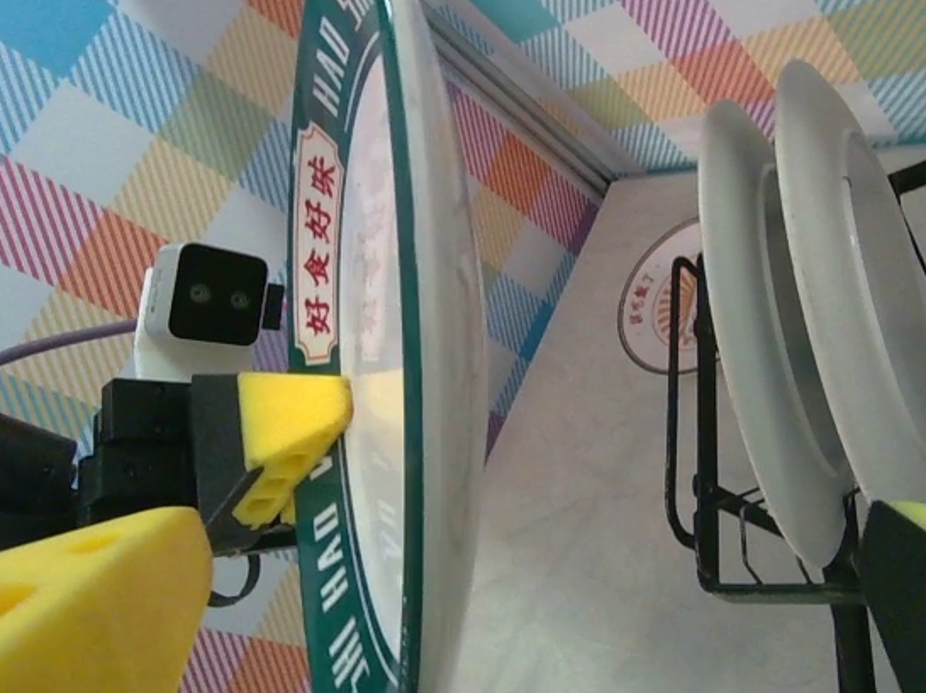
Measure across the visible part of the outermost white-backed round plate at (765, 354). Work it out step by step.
Real size ≈ 18.0 cm
Edge pixels: (711, 109), (821, 567)
Size in pixels = √((821 - 711)² + (567 - 109)²) = 471 px
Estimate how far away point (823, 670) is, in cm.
47.9
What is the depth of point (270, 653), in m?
0.76
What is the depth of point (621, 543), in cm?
65.6
